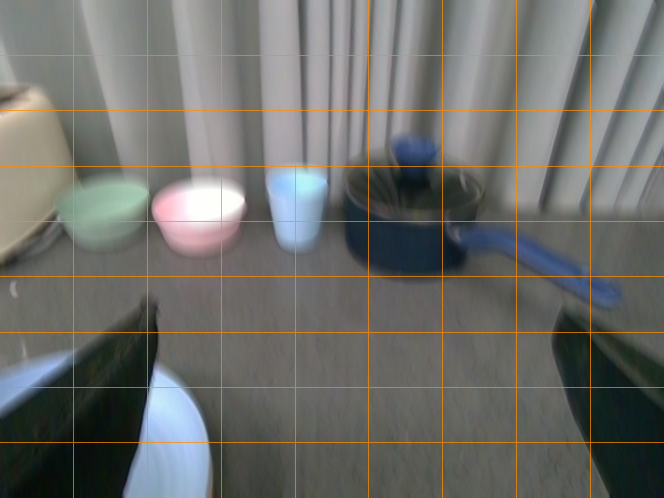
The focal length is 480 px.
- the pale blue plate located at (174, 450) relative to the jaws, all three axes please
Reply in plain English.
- 4.2 inches to the left, 9.6 inches down and 5.2 inches forward in the gripper frame.
